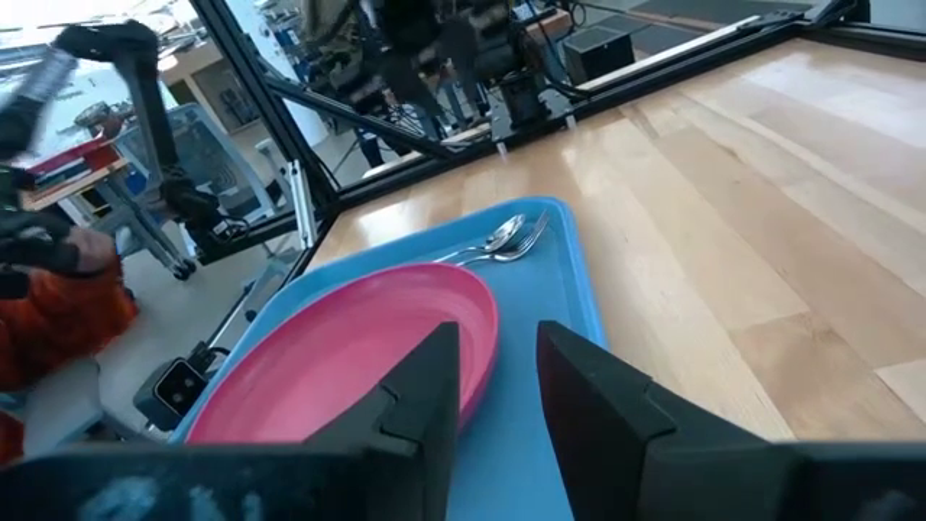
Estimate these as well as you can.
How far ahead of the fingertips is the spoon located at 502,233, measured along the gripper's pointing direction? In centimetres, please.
36.3 cm
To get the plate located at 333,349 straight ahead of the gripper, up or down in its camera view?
down
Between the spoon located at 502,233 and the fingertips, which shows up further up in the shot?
the spoon located at 502,233
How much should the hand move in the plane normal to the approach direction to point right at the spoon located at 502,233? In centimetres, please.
right by 3.0 cm and down by 8.7 cm
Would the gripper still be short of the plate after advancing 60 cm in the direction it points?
no
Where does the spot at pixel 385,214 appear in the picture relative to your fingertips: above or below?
above
